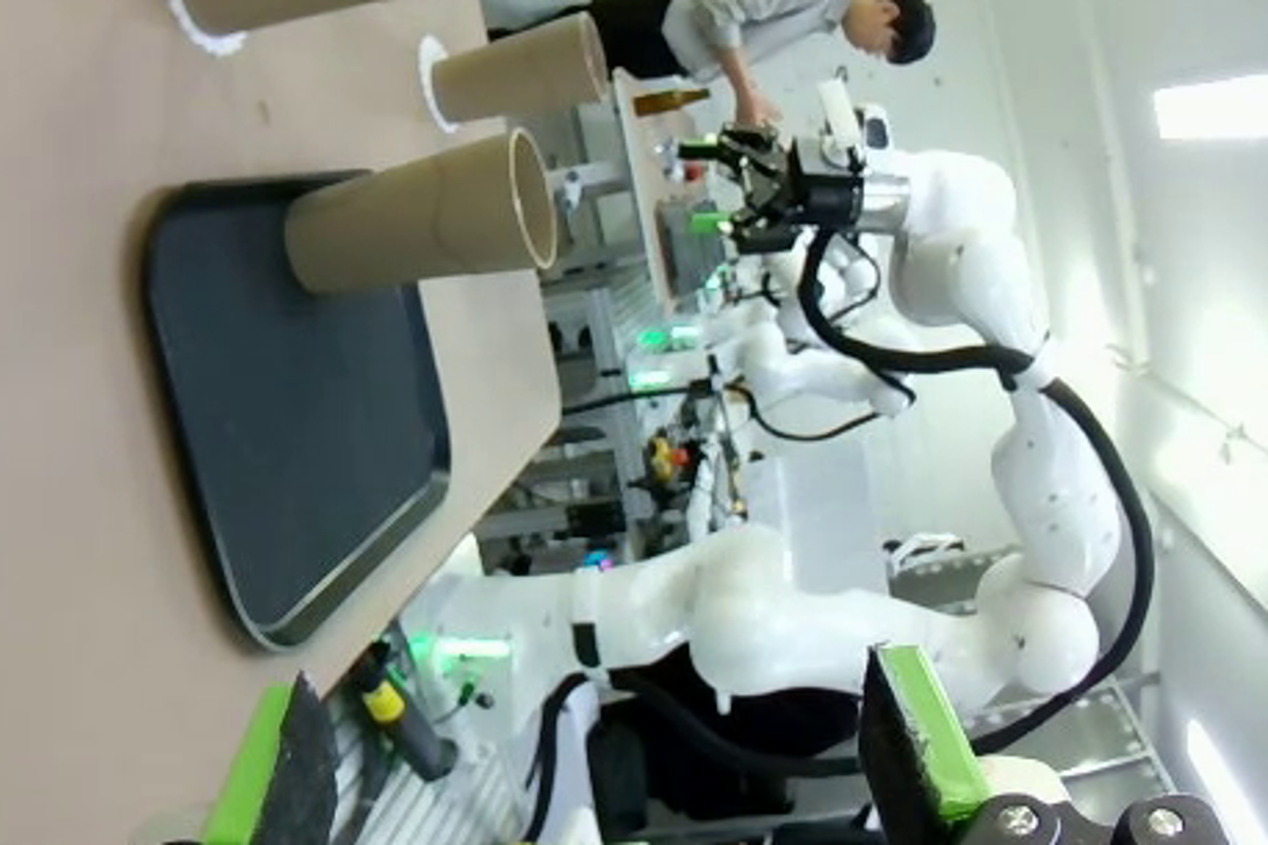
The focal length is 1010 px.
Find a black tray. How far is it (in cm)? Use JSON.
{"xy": [303, 400], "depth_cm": 61.5}
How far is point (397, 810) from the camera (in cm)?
91.5
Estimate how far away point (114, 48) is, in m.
0.483
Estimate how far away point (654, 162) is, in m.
2.565
